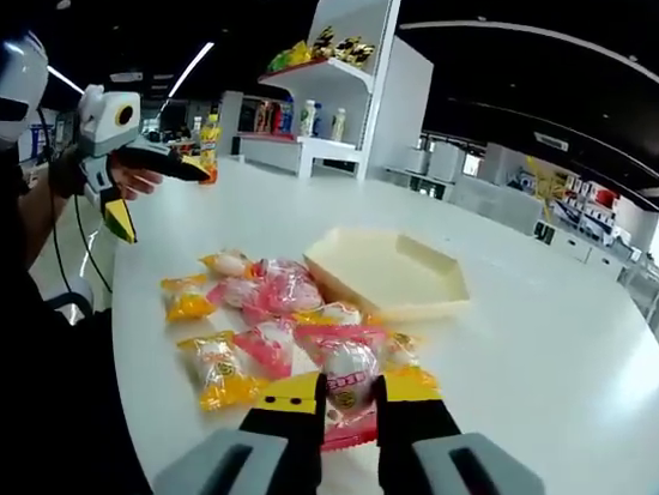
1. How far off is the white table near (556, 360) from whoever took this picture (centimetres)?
18.4 centimetres
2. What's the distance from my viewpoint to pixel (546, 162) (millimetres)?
4193 millimetres
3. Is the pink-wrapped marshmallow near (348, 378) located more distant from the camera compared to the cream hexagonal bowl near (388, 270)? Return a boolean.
false
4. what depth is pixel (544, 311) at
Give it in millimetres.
286 millimetres
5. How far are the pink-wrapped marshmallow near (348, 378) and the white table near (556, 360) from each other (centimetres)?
28.0 centimetres
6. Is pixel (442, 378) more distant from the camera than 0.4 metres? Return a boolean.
false
